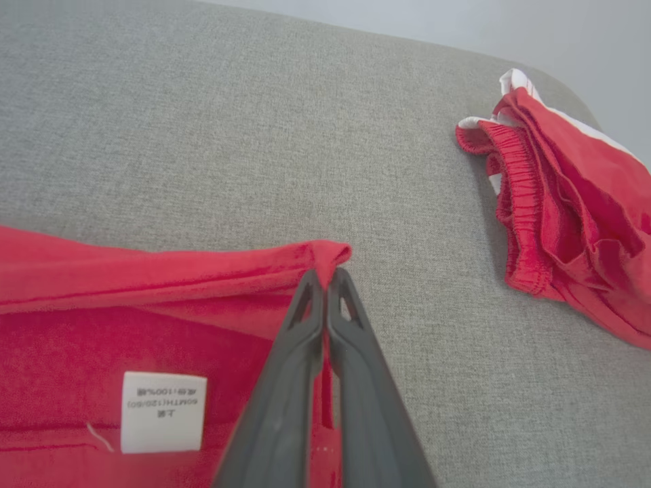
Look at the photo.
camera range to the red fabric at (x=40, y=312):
5.2 inches
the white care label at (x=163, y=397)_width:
1.1 inches
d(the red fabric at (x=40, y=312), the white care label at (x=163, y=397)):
2.6 inches
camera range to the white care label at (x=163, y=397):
4.6 inches
